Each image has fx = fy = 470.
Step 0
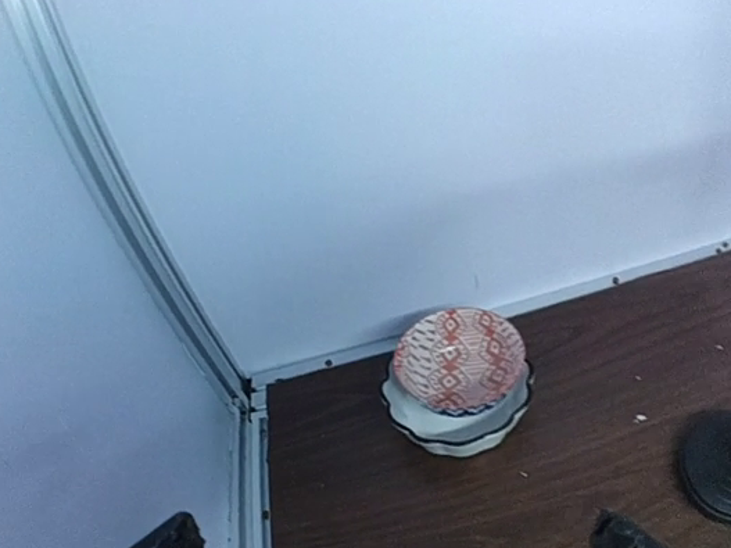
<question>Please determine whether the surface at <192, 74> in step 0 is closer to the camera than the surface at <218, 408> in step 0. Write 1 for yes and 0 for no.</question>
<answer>1</answer>
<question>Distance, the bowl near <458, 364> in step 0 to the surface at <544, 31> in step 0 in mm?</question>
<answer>331 mm</answer>
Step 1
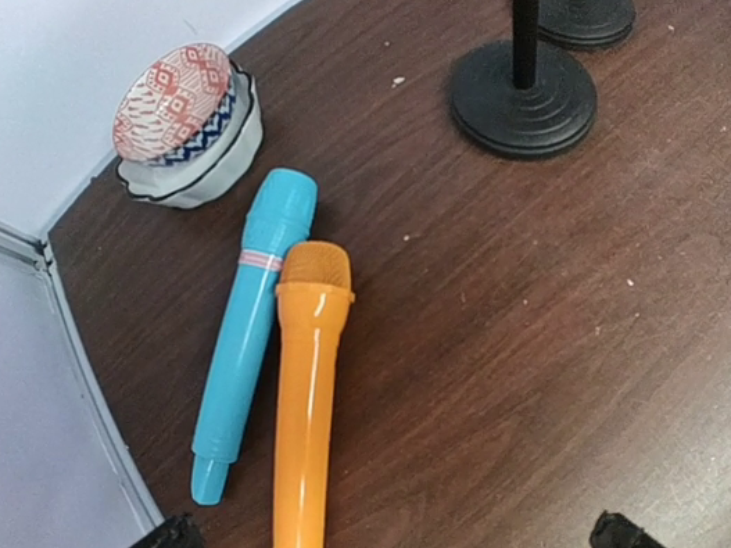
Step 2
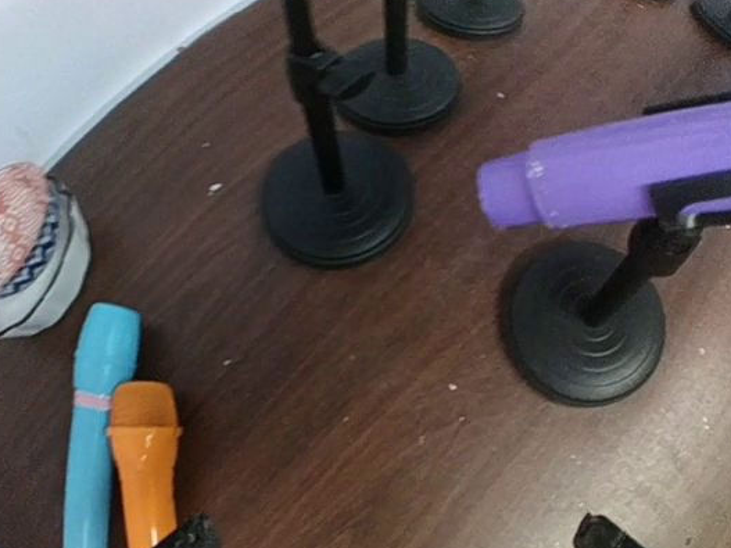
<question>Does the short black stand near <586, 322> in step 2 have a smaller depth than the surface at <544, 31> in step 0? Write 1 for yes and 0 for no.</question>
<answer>1</answer>
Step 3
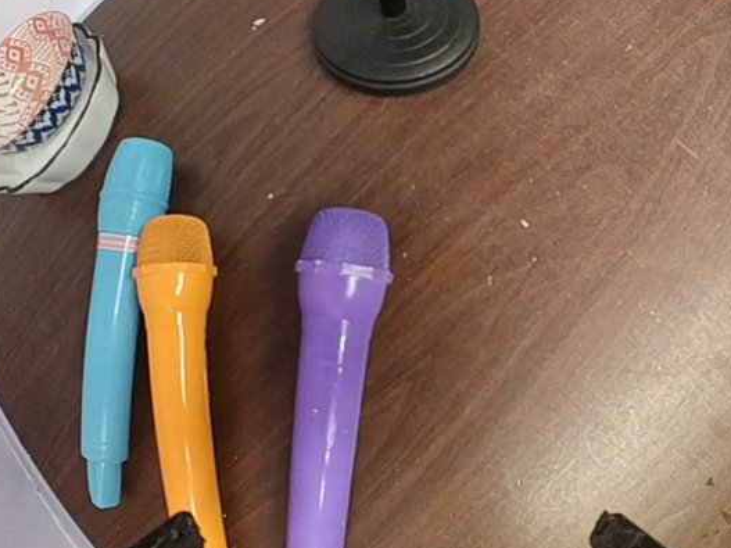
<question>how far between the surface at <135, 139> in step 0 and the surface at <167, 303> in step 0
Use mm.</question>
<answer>167 mm</answer>
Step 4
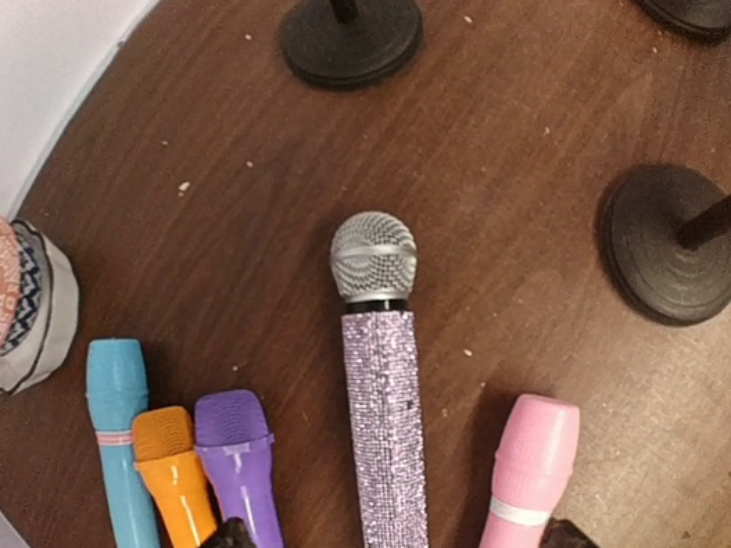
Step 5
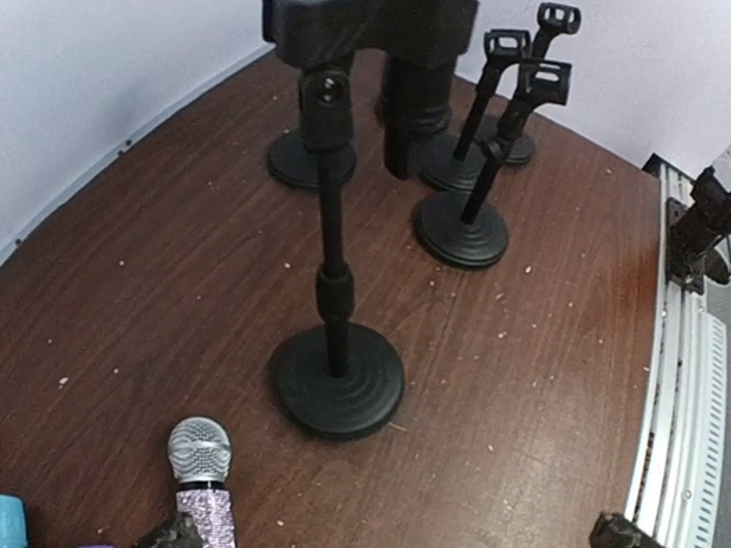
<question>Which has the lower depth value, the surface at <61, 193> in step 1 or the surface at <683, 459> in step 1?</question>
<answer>the surface at <683, 459> in step 1</answer>
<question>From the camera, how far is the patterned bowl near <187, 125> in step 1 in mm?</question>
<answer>336 mm</answer>
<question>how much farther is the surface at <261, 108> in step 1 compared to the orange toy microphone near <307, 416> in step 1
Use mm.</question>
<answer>132 mm</answer>
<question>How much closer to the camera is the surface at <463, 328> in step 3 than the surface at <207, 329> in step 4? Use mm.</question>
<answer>56 mm</answer>
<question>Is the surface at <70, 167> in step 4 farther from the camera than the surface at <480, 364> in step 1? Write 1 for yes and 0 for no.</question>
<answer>1</answer>
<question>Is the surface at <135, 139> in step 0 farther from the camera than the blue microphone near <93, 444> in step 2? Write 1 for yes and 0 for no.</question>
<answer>1</answer>
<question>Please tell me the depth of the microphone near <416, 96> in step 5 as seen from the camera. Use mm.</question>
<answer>195 mm</answer>
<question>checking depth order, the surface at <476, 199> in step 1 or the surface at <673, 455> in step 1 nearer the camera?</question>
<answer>the surface at <673, 455> in step 1</answer>
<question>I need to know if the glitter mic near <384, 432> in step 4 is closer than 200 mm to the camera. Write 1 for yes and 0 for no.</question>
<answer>0</answer>
